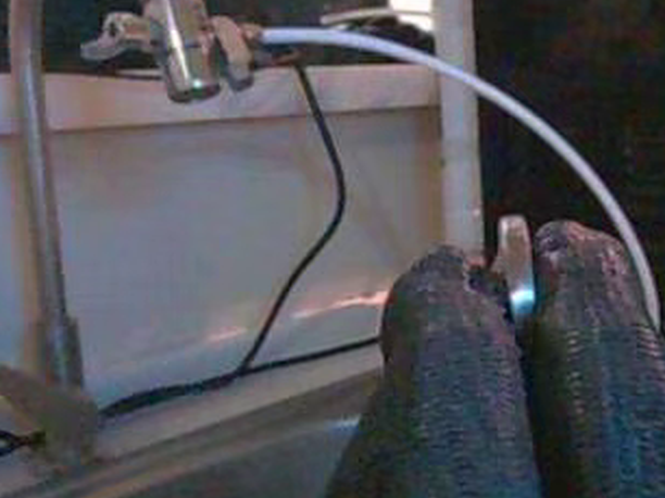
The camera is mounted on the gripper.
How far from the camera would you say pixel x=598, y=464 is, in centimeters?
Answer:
6.1
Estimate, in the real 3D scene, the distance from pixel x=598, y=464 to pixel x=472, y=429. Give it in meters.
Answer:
0.009
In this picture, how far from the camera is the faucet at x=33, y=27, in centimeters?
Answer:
49.1
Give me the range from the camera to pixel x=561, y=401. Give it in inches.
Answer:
2.7
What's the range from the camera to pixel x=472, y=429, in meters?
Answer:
0.065
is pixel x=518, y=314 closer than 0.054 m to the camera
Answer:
no
